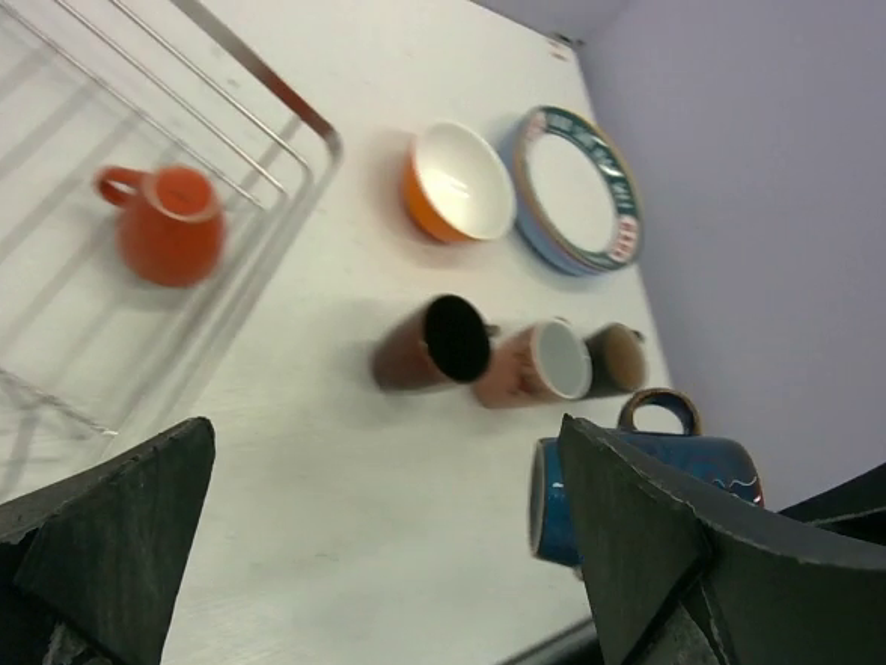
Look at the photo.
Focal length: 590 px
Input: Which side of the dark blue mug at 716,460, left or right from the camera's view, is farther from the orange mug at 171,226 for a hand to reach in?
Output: right
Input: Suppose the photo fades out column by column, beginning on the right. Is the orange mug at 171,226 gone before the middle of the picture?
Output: no
